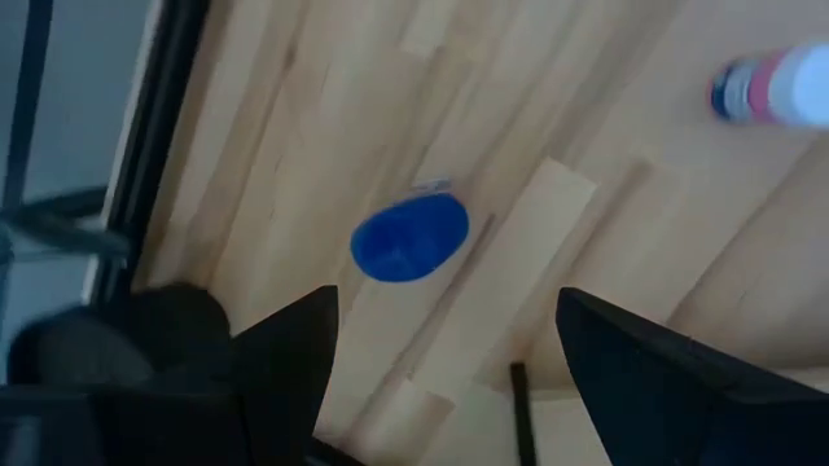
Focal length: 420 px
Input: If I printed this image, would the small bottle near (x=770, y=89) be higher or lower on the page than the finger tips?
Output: Higher.
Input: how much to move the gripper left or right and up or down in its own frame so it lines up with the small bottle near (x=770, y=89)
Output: Right 16.0 cm / up 5.4 cm.
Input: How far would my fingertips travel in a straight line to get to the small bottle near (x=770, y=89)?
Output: 20.5 cm.
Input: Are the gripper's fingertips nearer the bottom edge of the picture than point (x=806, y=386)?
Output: No.
